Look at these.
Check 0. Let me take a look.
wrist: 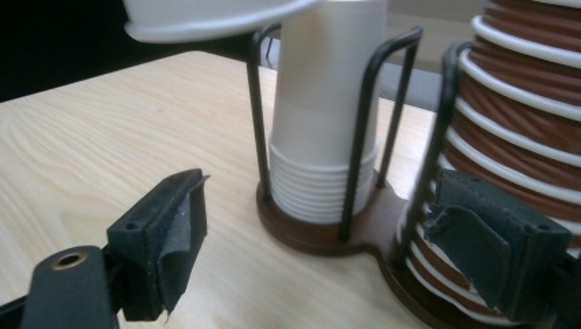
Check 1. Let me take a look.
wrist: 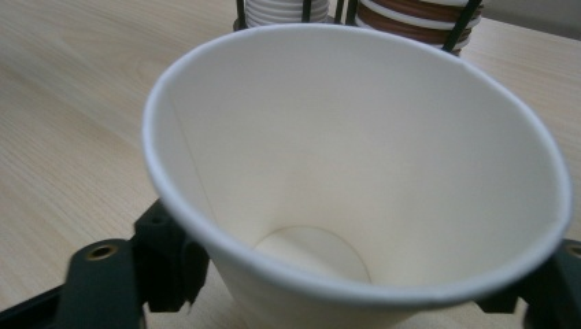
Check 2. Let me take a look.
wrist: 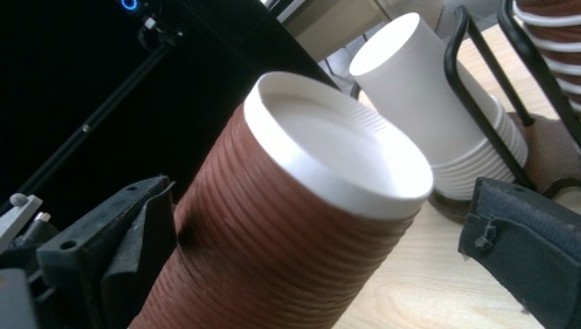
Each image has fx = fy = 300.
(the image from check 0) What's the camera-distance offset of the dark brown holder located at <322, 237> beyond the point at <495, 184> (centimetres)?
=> 8.1 cm
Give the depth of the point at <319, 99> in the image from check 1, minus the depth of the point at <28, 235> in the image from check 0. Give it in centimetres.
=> -12.6 cm
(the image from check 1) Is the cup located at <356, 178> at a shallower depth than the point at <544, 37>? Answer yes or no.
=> Yes
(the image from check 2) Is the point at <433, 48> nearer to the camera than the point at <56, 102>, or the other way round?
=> The point at <433, 48>
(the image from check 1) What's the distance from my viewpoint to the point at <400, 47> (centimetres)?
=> 7.2 cm
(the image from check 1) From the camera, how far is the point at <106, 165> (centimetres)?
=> 16.4 cm
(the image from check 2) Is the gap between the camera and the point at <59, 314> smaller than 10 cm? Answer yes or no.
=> Yes
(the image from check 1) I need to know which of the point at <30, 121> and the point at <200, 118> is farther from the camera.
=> The point at <30, 121>
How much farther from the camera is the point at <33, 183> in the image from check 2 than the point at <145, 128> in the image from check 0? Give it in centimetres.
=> 77.0 cm
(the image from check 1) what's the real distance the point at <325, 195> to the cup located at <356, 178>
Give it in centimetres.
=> 1.4 cm
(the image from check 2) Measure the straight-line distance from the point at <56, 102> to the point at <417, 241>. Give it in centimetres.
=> 147.7 cm
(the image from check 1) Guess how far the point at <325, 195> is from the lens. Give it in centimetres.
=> 10.8 cm
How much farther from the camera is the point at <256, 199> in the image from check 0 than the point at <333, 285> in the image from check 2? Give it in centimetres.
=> 15.6 cm
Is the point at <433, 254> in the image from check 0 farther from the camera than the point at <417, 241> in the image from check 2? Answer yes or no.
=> No
